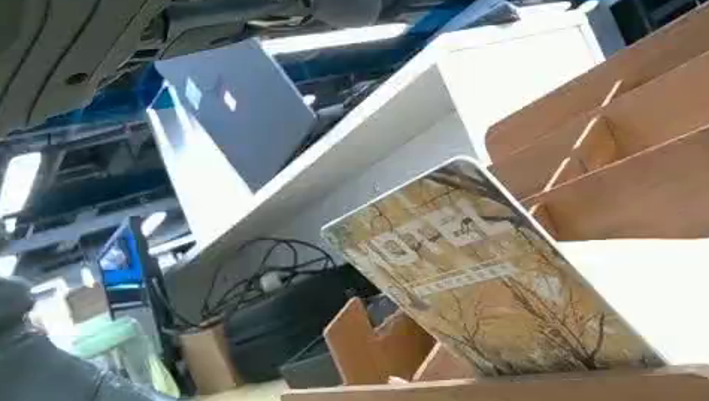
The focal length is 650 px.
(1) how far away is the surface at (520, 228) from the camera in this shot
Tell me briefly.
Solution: About 9.7 centimeters.
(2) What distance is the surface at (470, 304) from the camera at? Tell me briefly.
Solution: Around 12.2 centimeters.
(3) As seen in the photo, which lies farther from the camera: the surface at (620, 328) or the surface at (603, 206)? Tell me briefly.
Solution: My answer is the surface at (603, 206).
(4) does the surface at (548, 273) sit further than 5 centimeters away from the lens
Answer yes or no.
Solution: Yes.
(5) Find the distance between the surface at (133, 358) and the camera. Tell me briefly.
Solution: Maybe 100.1 centimeters.
